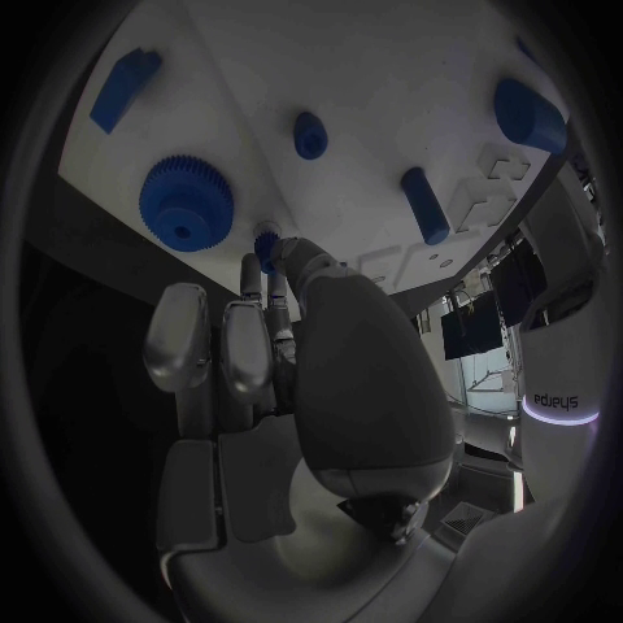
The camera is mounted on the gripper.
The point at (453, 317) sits 47.7 inches from the camera.
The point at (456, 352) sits 45.9 inches from the camera.
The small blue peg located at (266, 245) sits 5.1 inches from the camera.
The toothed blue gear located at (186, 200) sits 2.8 inches from the camera.
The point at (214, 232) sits 4.0 inches from the camera.
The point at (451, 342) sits 48.9 inches from the camera.
